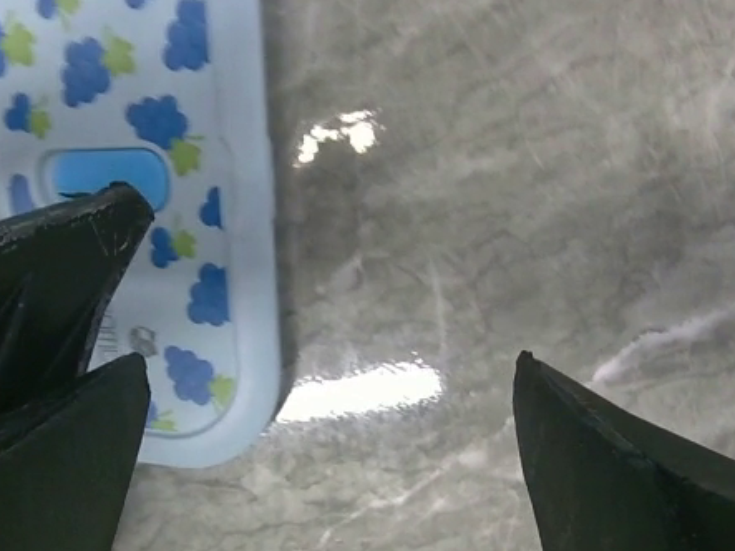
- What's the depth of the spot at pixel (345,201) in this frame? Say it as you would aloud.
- nineteen centimetres
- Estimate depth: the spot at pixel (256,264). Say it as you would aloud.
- nineteen centimetres
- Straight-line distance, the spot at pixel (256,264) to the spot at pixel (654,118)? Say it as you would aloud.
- eleven centimetres
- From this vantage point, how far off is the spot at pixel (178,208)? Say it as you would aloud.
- nineteen centimetres
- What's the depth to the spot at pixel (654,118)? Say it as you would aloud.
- sixteen centimetres
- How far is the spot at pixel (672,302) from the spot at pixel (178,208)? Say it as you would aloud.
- fourteen centimetres
